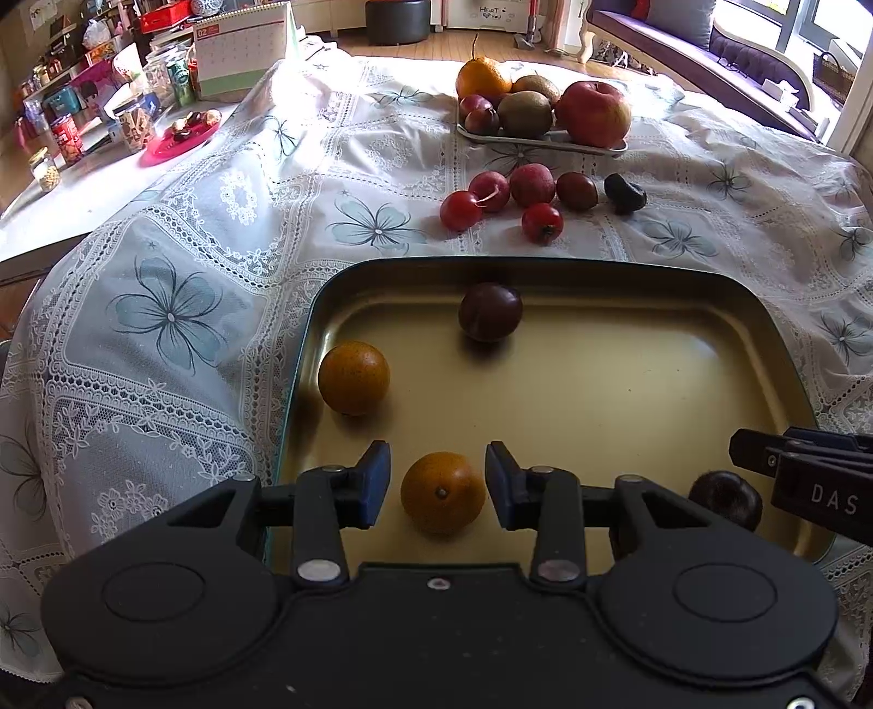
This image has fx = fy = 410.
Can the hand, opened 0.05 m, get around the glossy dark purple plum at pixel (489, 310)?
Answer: yes
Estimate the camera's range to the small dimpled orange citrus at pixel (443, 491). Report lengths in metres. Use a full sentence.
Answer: From the lens, the small dimpled orange citrus at pixel (443, 491) is about 0.17 m away.
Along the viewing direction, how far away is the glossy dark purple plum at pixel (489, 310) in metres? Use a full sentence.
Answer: The distance between the lens and the glossy dark purple plum at pixel (489, 310) is 0.23 m.
